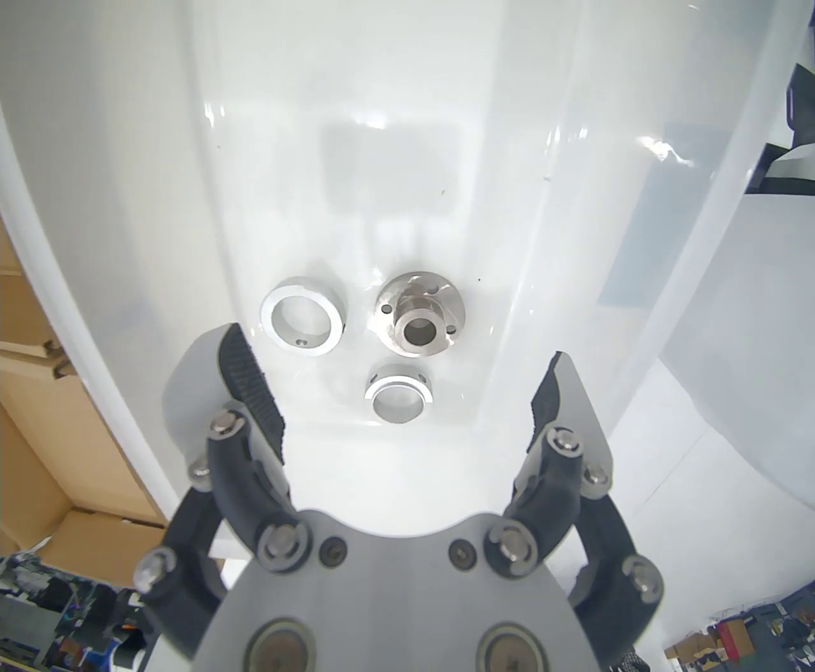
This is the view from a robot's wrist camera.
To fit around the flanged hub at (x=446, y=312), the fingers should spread 0.06 meters.
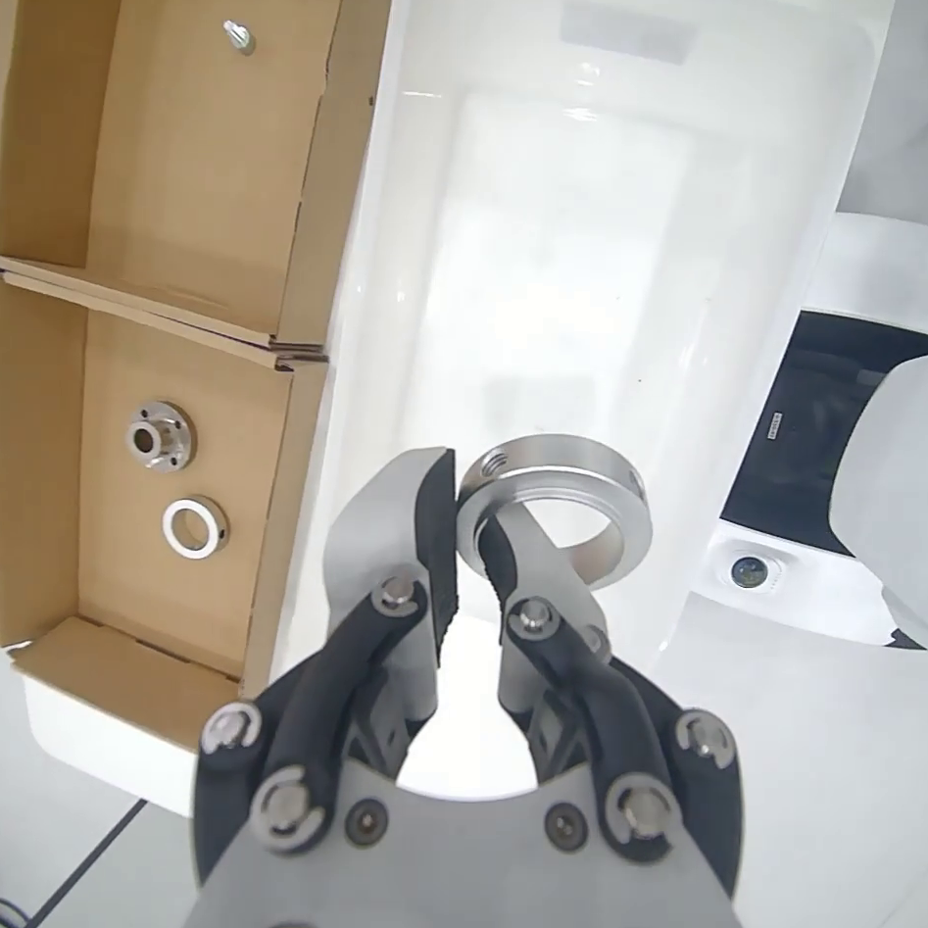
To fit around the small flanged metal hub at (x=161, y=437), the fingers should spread 0.05 meters.
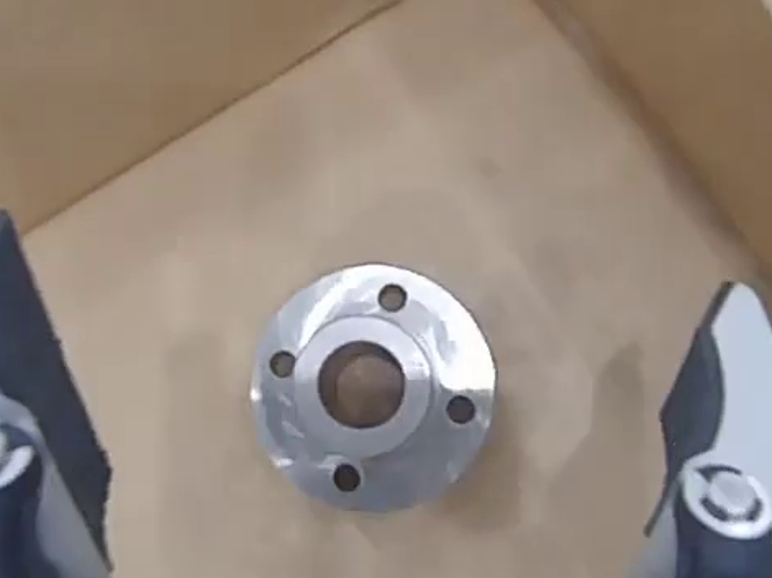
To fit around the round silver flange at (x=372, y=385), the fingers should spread 0.06 meters.
